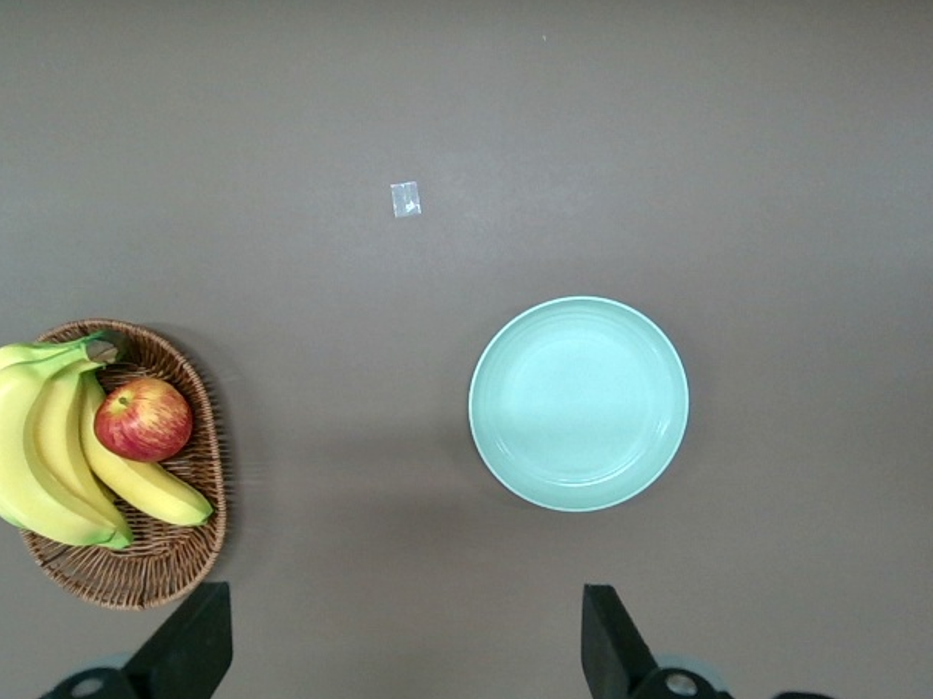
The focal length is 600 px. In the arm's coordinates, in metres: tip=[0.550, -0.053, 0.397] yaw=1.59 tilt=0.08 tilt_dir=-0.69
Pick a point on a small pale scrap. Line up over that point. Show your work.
Small pale scrap: at (405, 192)
Where the gripper would land: (456, 376)
Gap right in the picture ≈ -0.043 m
Gap up in the picture ≈ 0.170 m
Picture right, in the arm's axes = (cos(yaw), sin(yaw)) = (cos(1.59), sin(1.59)) = (-0.019, 1.000)
Picture up, in the arm's axes = (-sin(yaw), cos(yaw)) = (-1.000, -0.019)
Move = gap right · picture right + gap up · picture up = -0.043 · (-0.019, 1.000) + 0.170 · (-1.000, -0.019) = (-0.169, -0.046) m
Target = tip + move = (0.550, -0.053) + (-0.169, -0.046) = (0.381, -0.099) m
Distance to move = √((-0.169)² + (-0.046)²) = 0.175 m
Lined up before the move (within 0.02 m)? 0.175 ≥ 0.02, so no
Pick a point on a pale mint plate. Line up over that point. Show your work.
Pale mint plate: at (580, 384)
Where the gripper would land: (456, 376)
Gap right in the picture ≈ 0.115 m
Gap up in the picture ≈ -0.009 m
Picture right, in the arm's axes = (cos(yaw), sin(yaw)) = (cos(1.59), sin(1.59)) = (-0.019, 1.000)
Picture up, in the arm's axes = (-sin(yaw), cos(yaw)) = (-1.000, -0.019)
Move = gap right · picture right + gap up · picture up = 0.115 · (-0.019, 1.000) + (-0.009) · (-1.000, -0.019) = (0.007, 0.115) m
Target = tip + move = (0.550, -0.053) + (0.007, 0.115) = (0.557, 0.062) m
Distance to move = √(0.007² + 0.115²) = 0.115 m
Lined up before the move (within 0.02 m)? 0.115 ≥ 0.02, so no
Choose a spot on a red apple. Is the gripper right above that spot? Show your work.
Red apple: at (142, 423)
Where the gripper would land: (456, 376)
Gap right in the picture ≈ -0.268 m
Gap up in the picture ≈ -0.025 m
Picture right, in the arm's axes = (cos(yaw), sin(yaw)) = (cos(1.59), sin(1.59)) = (-0.019, 1.000)
Picture up, in the arm's axes = (-sin(yaw), cos(yaw)) = (-1.000, -0.019)
Move = gap right · picture right + gap up · picture up = -0.268 · (-0.019, 1.000) + (-0.025) · (-1.000, -0.019) = (0.030, -0.268) m
Target = tip + move = (0.550, -0.053) + (0.030, -0.268) = (0.580, -0.321) m
Distance to move = √(0.030² + (-0.268)²) = 0.270 m
Lined up (within 0.02 m)? 0.270 ≥ 0.02, so no
